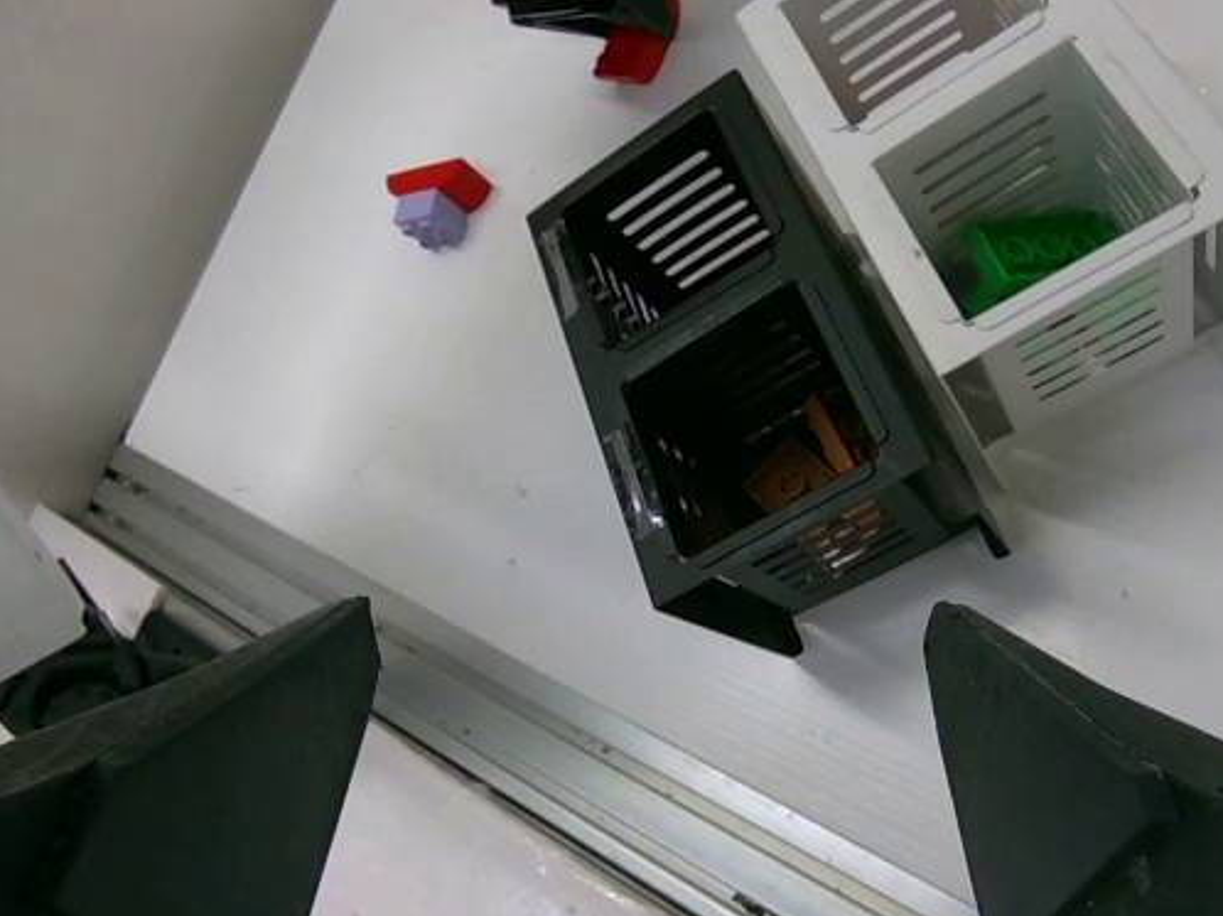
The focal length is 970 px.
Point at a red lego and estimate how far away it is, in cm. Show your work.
Position in the image: (453, 178)
Endpoints: (401, 172), (490, 191)
Size in pixels = √((490 − 401)² + (191 − 172)²) = 91 px
Physical size ≈ 5.8 cm
Depth = focal length × physical size ÷ size in pixels = 970 × 5.8 ÷ 91 = 61.8 cm
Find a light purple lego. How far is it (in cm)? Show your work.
Position in the image: (430, 219)
Endpoints: (401, 196), (460, 241)
Size in pixels = √((460 − 401)² + (241 − 196)²) = 74 px
Physical size ≈ 4.4 cm
Depth = focal length × physical size ÷ size in pixels = 970 × 4.4 ÷ 74 = 57.7 cm
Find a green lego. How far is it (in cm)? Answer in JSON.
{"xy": [1015, 251], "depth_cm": 37.3}
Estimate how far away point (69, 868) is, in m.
0.078
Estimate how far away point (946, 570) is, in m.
0.414
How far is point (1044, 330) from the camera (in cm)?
32.1
